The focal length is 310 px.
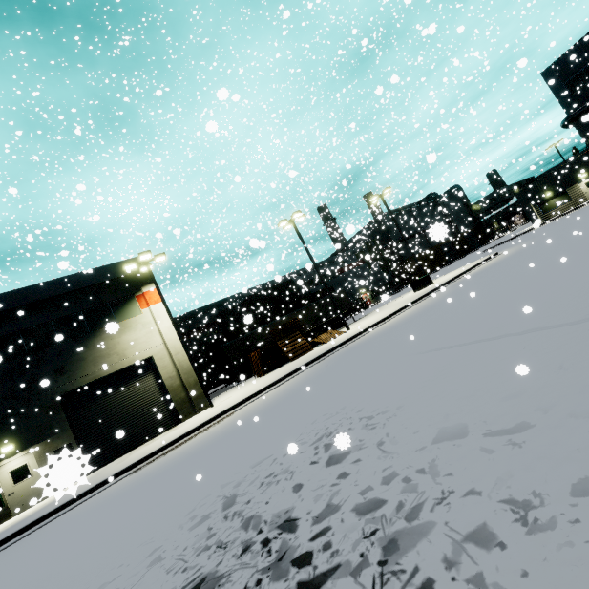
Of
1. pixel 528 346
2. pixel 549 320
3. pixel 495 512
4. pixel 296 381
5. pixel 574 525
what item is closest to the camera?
pixel 574 525

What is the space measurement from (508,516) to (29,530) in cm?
1462

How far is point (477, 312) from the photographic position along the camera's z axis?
9105 millimetres

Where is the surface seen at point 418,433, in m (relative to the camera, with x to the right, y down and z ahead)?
(1.62, 1.83, 3.96)

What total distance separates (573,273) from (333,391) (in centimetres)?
710

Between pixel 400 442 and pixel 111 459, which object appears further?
pixel 111 459

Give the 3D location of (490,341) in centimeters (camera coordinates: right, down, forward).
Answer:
(394, 95, 610)

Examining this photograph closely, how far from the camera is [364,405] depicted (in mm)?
6088

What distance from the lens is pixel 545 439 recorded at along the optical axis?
2.75 metres

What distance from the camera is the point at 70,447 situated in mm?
16065

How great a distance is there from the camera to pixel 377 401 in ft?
19.5

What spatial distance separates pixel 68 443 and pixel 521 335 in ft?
67.9

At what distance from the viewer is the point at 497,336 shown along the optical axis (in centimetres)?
614

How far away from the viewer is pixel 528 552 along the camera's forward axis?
1900mm

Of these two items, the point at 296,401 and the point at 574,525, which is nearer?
the point at 574,525

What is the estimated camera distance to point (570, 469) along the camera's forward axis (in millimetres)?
2339

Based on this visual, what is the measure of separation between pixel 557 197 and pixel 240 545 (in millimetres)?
48401

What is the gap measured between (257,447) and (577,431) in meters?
5.87

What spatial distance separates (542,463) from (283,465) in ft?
12.5

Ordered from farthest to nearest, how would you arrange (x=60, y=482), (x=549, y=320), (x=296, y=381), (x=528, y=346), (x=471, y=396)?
(x=296, y=381) → (x=549, y=320) → (x=528, y=346) → (x=471, y=396) → (x=60, y=482)

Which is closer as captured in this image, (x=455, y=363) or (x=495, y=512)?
(x=495, y=512)

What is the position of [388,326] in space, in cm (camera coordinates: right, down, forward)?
(496, 174, 1612)

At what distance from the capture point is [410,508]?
276cm
